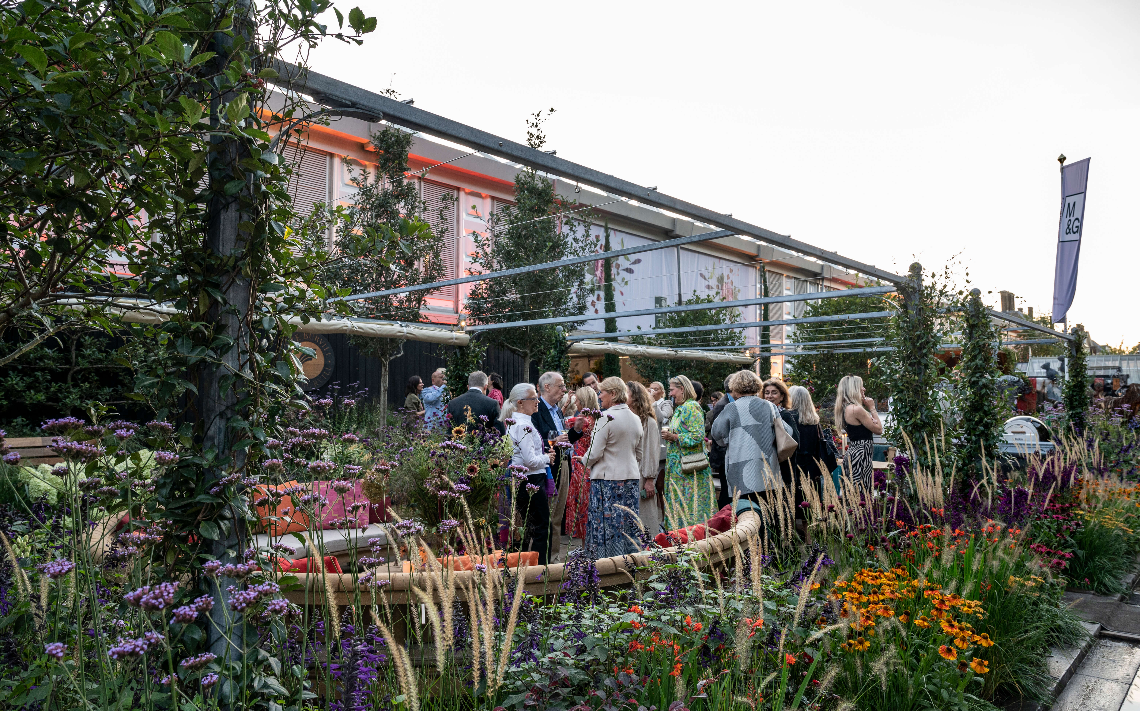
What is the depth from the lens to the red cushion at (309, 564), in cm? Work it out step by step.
Opposite edges: (278, 563), (339, 565)
Physical size across the view ~ 25.6 cm
Size in pixels = sqrt((339 - 278)**2 + (565 - 563)**2) = 61 px
Focal length ~ 670 px
Distance = focal length * physical size / size in pixels = 670 * 25.6 / 61 = 281.2 cm
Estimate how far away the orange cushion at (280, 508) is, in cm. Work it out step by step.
Opposite edges: (281, 483), (281, 535)
Physical size across the view ~ 13.7 cm
Size in pixels = 535 - 483 = 52 px
Distance = focal length * physical size / size in pixels = 670 * 13.7 / 52 = 176.5 cm
